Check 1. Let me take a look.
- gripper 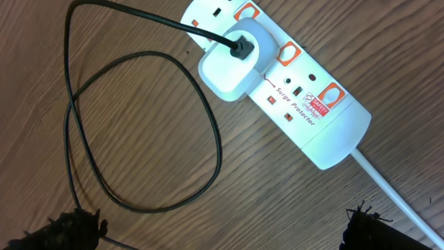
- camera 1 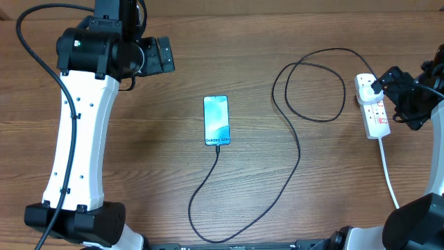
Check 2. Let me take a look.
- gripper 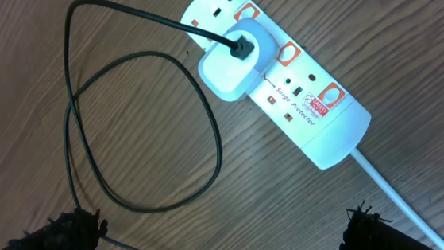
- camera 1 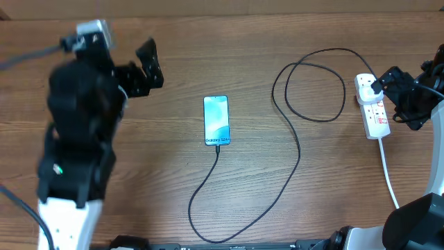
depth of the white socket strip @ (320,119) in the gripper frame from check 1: 231 mm
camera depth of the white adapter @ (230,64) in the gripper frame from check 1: 218 mm
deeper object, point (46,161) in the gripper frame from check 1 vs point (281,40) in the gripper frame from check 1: point (46,161) in the gripper frame from check 1
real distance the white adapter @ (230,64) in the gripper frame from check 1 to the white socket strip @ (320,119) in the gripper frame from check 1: 95 mm
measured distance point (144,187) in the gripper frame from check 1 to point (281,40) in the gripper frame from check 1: 238 mm
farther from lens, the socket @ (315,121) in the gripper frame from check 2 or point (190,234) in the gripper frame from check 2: point (190,234) in the gripper frame from check 2
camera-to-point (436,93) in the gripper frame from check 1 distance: 224 mm
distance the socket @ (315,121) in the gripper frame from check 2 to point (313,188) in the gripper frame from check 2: 75 mm
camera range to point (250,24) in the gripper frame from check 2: 212 mm
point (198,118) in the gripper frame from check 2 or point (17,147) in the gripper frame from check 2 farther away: point (17,147) in the gripper frame from check 2
